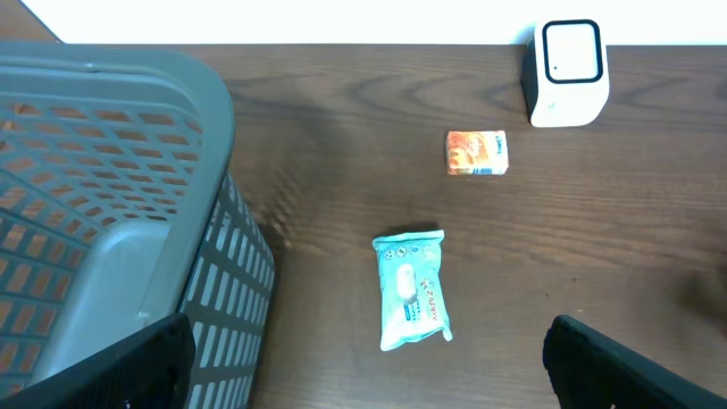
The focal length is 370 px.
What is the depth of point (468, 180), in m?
0.489
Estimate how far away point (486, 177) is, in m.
0.489
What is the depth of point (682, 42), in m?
0.557
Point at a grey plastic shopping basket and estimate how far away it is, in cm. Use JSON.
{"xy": [132, 242], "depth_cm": 46.0}
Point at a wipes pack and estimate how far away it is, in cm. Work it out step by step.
Location: (415, 317)
Edges: (407, 233), (416, 341)
Span in the image = sqrt((416 - 407)^2 + (341 - 233)^2) = 108 px
Actual span: about 12.1 cm
Depth = focal length * actual span / span in the image = 370 * 12.1 / 108 = 41.5 cm
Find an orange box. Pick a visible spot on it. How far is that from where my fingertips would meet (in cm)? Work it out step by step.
Where the fingertips would meet: pixel (362, 336), depth: about 9.5 cm
Orange box: pixel (475, 147), depth: about 47.7 cm
Ahead = object depth - fingertip depth = 47.7 - 9.5 = 38.2 cm
Right of the fingertips: about 14.2 cm
Down from the fingertips: about -11.0 cm
Total distance = sqrt(ahead^2 + right^2 + down^2) = sqrt(38.2^2 + 14.2^2 + (-11.0)^2) = 42.2 cm
